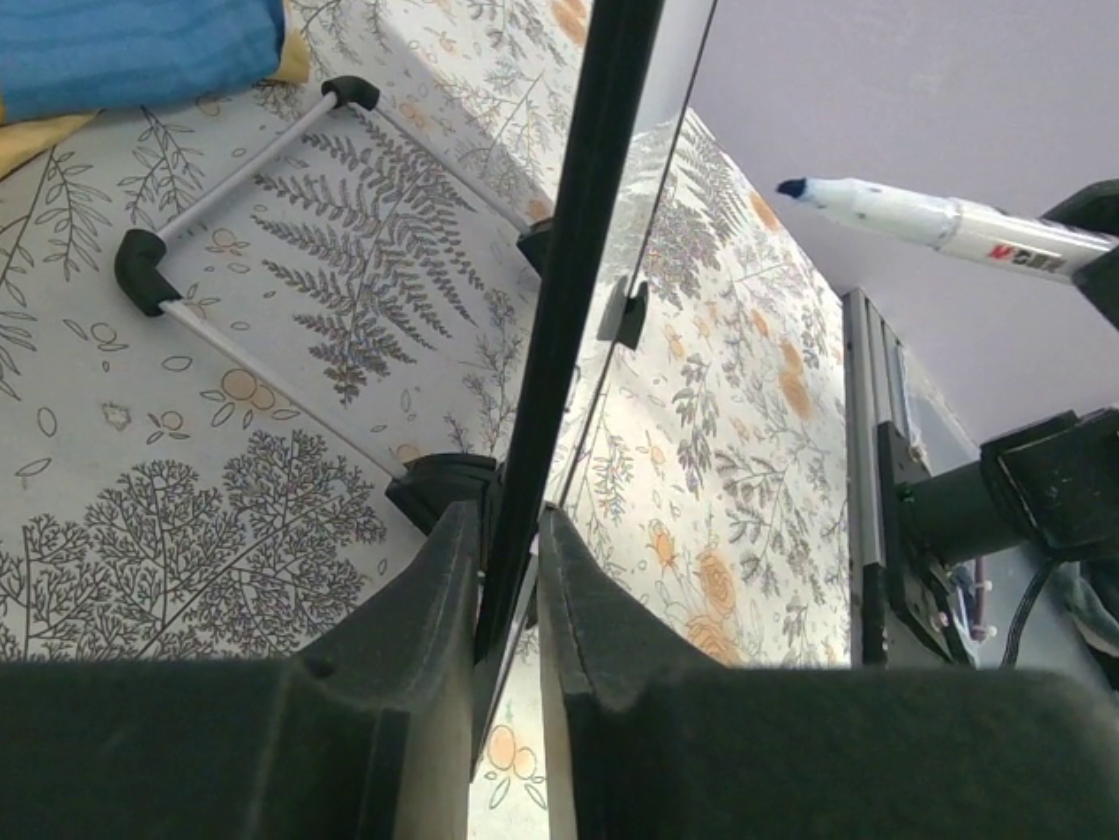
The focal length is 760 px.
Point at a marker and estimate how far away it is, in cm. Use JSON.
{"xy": [1035, 247], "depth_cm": 13.5}
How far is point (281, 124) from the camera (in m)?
0.28
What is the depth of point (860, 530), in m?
0.50
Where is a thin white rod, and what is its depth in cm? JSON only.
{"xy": [179, 311], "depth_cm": 21.1}
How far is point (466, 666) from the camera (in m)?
0.10
